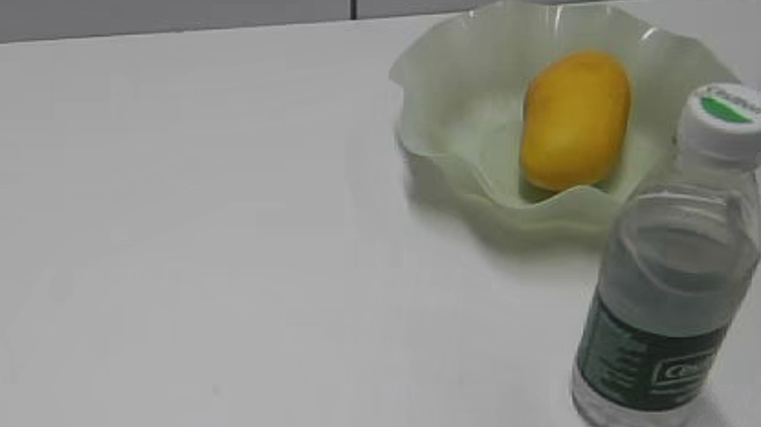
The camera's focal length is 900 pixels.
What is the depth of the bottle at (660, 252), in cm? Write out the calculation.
Physical size ≈ 5.6 cm
Edge pixels: (612, 232), (745, 289)
Size in pixels = sqrt((745 - 612)^2 + (289 - 232)^2) = 145 px
Distance = focal length * physical size / size in pixels = 900 * 5.6 / 145 = 34.8 cm
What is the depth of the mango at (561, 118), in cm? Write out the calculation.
Physical size ≈ 5.9 cm
Edge pixels: (525, 115), (625, 126)
Size in pixels = sqrt((625 - 525)^2 + (126 - 115)^2) = 101 px
Distance = focal length * physical size / size in pixels = 900 * 5.9 / 101 = 52.6 cm
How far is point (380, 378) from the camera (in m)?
0.456
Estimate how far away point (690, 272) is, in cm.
35.2
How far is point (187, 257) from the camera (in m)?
0.517
